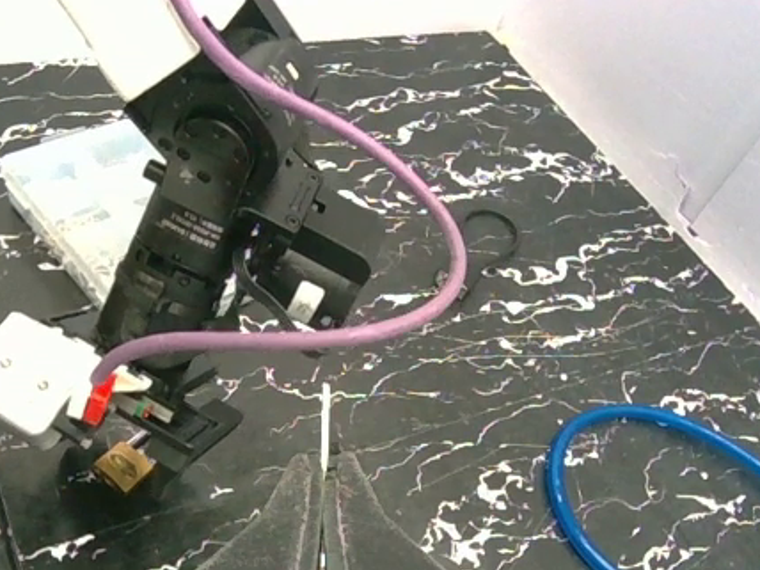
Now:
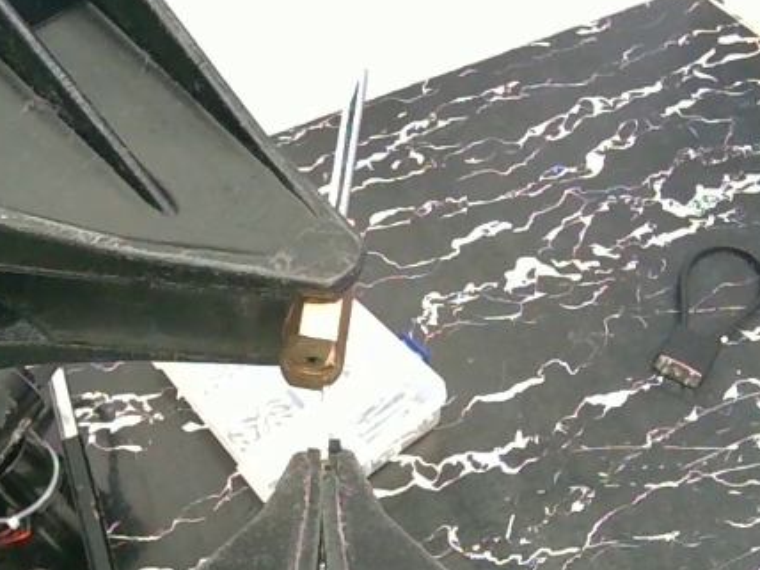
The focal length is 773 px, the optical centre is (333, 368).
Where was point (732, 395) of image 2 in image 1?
[486, 309]
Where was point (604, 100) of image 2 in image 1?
[416, 93]
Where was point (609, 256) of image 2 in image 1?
[409, 202]
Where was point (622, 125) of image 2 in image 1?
[427, 113]
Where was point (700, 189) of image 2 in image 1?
[479, 170]
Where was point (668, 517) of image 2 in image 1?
[433, 382]
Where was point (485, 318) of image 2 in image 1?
hidden
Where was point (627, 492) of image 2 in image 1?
[405, 362]
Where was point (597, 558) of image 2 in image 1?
[379, 402]
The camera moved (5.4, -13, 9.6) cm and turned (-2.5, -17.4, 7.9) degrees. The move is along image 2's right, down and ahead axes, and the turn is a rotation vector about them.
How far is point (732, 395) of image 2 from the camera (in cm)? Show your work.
Same point in image 1: (486, 309)
Lens distortion: small
Corrected for the turn = (486, 309) rotated by (2.5, 17.4, -7.9) degrees = (741, 225)
Parallax in y = 225 - 395 = -170 px
Pixels from centre = 225 - 368 = -143 px
Depth = (focal length * move down - pixels from centre * move ahead) / parallax = (773 * (-13) - (-143) * 9.6) / (-170) = (-10049 - (-1372.8)) / (-170) = -8676.2 / (-170) = 51.0 cm
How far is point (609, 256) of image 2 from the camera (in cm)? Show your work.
Same point in image 1: (409, 202)
Lens distortion: small
Corrected for the turn = (409, 202) rotated by (2.5, 17.4, -7.9) degrees = (634, 125)
Parallax in y = 125 - 256 = -131 px
Pixels from centre = 125 - 368 = -243 px
Depth = (focal length * move down - pixels from centre * move ahead) / parallax = (773 * (-13) - (-243) * 9.6) / (-131) = (-10049 - (-2332.8)) / (-131) = -7716.2 / (-131) = 58.9 cm
